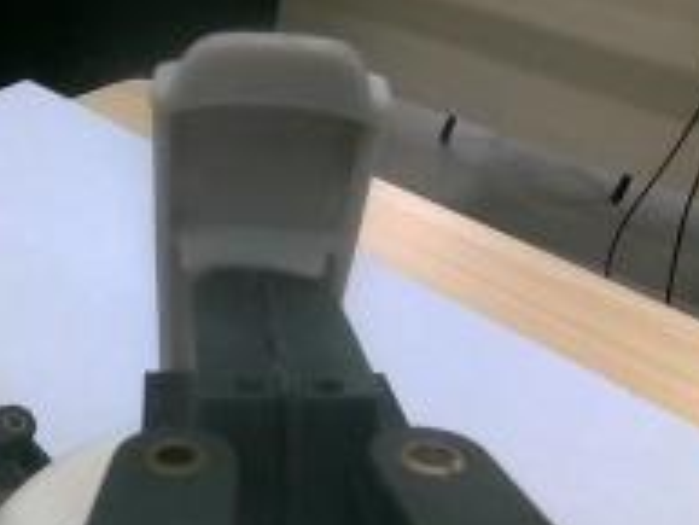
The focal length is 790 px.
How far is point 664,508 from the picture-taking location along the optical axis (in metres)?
0.291

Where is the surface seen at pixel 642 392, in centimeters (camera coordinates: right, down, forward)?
(12.4, 5.7, 37.4)

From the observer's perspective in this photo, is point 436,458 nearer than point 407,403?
Yes

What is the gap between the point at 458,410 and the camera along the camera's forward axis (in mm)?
312

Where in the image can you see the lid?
(262, 121)

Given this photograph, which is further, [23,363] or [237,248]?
[23,363]

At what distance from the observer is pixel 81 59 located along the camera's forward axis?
92.7cm

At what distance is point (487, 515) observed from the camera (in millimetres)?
66

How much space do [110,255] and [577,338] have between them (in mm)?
223

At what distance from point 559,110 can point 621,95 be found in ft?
0.330

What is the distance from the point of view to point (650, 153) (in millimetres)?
1423

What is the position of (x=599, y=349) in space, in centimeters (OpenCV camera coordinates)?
(11.2, 4.1, 39.4)

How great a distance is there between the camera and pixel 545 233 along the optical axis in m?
1.751

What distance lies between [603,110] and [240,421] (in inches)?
56.58

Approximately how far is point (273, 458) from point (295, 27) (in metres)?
1.641

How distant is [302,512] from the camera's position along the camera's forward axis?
8.1 cm

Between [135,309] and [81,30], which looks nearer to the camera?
[135,309]

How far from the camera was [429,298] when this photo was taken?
367 millimetres
